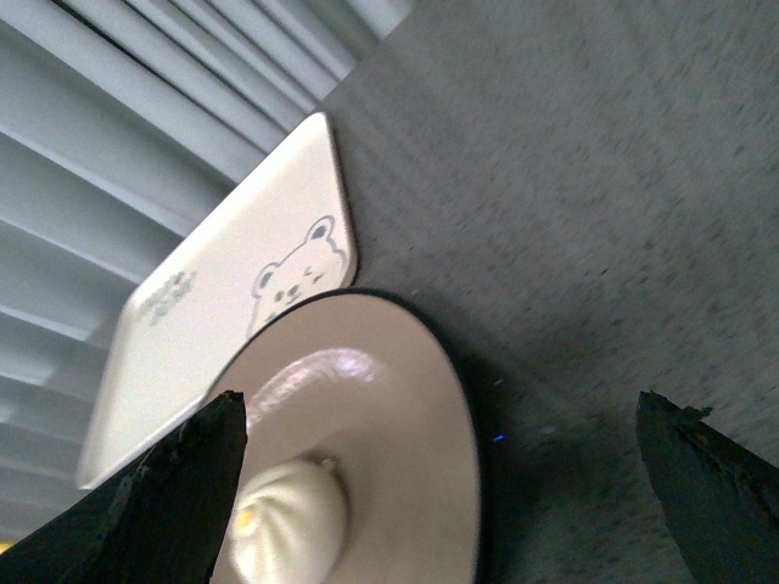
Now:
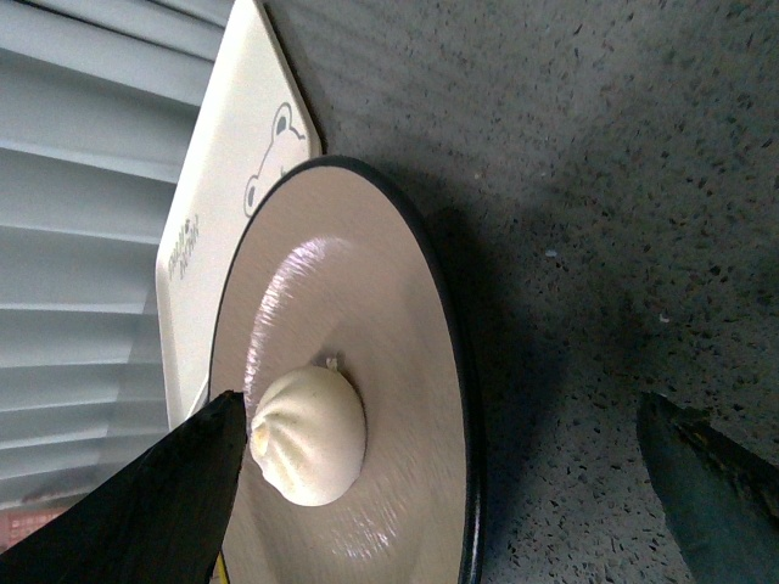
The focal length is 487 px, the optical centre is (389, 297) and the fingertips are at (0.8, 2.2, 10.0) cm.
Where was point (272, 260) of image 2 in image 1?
[283, 359]
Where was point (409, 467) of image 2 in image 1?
[389, 576]
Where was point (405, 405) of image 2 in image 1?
[399, 518]
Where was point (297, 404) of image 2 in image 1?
[294, 495]
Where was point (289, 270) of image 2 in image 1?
[300, 371]
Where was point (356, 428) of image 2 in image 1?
[338, 532]
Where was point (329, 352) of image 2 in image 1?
[324, 452]
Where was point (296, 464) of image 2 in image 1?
[278, 552]
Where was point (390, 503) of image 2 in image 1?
out of view
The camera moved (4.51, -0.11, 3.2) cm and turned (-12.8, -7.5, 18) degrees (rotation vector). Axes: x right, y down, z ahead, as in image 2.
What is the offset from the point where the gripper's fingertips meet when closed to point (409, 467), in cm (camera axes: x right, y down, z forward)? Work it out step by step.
In image 1: (389, 576)
Lens distortion: small
With the camera's turn undone = (389, 576) rotated by (12.8, 7.5, -18) degrees = (513, 429)
Shift in x = 513 - 409 = 104 px
Pixels from centre = 513 - 389 = 124 px
Depth = (focal length * move right - pixels from centre * move ahead) / shift = (487 * 4.51 - 124 * 3.2) / 104 = (2196.37 - 396.8) / 104 = 1799.57 / 104 = 17.3 cm
Right of the camera = (x - centre x) * depth / focal length = (409 - 389) * 17.3 / 487 = 0.7 cm
Down from the camera = (y - centre y) * depth / focal length = (467 - 297) * 17.3 / 487 = 6.0 cm
From the fingertips = (right, down, depth) - fingertips = (0.7, 6.0, 17.3) - (0.8, 2.2, 10.0) = (-0.1, 3.8, 7.3) cm
If I closed now, would that point be between the fingertips? no
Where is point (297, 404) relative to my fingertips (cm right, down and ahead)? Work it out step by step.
In image 1: (294, 495)
Lens distortion: small
With the camera's turn undone = (294, 495) rotated by (12.8, 7.5, -18) degrees = (407, 385)
Shift in x = 407 - 297 = 110 px
Pixels from centre = 407 - 389 = 18 px
Depth = (focal length * move right - pixels from centre * move ahead) / shift = (487 * 4.51 - 18 * 3.2) / 110 = (2196.37 - 57.6) / 110 = 2138.77 / 110 = 19.4 cm
Right of the camera = (x - centre x) * depth / focal length = (297 - 389) * 19.4 / 487 = -3.7 cm
Down from the camera = (y - centre y) * depth / focal length = (404 - 297) * 19.4 / 487 = 4.3 cm
From the fingertips = (right, down, depth) - fingertips = (-3.7, 4.3, 19.4) - (0.8, 2.2, 10.0) = (-4.5, 2.1, 9.4) cm
If I closed now, would that point be between the fingertips? no
